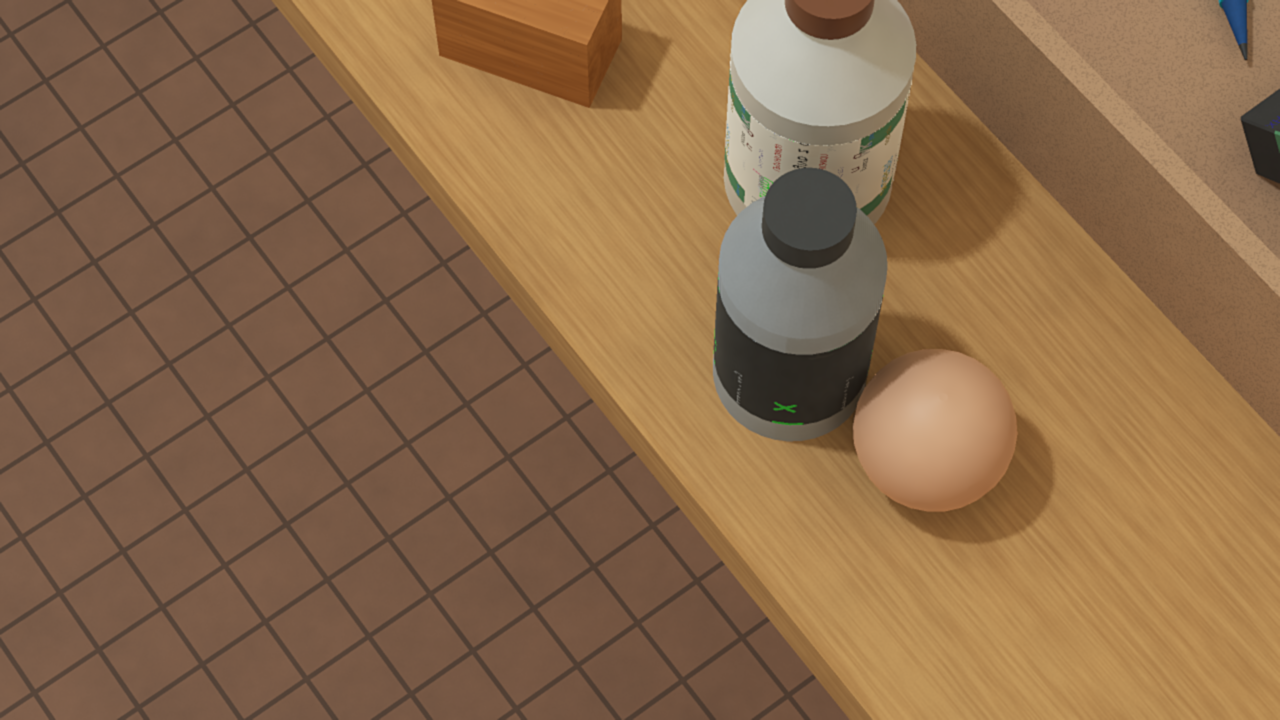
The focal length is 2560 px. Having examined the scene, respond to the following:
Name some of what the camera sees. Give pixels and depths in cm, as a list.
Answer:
- bottle (797, 307): 83.6 cm

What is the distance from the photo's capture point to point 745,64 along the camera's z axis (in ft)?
2.868

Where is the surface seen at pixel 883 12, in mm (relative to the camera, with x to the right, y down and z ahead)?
(82, -118, 867)

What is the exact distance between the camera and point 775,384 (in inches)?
34.59

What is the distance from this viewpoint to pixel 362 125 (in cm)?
197.4

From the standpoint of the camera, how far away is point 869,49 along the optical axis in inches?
33.86

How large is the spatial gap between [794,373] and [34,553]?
42.69 inches

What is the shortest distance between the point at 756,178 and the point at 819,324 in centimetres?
9.8

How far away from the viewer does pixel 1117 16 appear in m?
0.993

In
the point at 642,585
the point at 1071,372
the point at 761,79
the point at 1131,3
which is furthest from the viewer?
the point at 642,585

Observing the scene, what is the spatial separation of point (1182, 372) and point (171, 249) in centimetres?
114.2

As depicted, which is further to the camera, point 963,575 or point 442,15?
point 442,15

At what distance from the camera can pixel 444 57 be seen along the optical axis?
3.243 ft

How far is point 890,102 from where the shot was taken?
87.2 centimetres

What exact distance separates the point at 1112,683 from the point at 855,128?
211 mm

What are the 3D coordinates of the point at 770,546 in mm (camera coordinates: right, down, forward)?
(46, 66, 905)

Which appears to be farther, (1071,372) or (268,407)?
(268,407)

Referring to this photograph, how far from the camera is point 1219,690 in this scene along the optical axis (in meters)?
0.883
